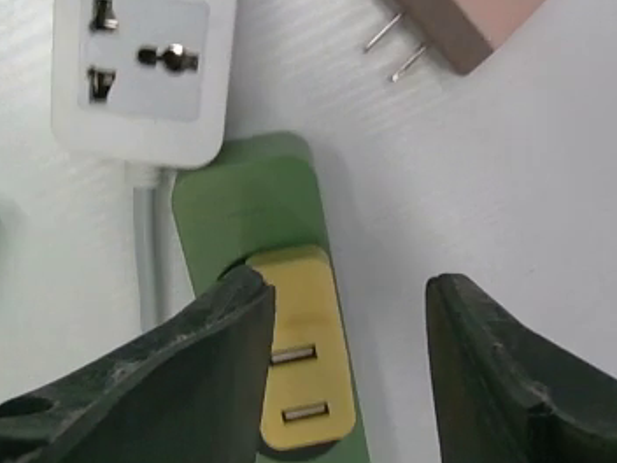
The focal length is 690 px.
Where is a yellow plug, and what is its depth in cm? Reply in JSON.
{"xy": [307, 402], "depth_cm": 17.9}
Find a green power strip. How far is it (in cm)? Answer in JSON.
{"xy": [249, 209], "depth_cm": 21.0}
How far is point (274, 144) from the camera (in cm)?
22.0
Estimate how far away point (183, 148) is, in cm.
19.9
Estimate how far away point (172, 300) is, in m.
0.244
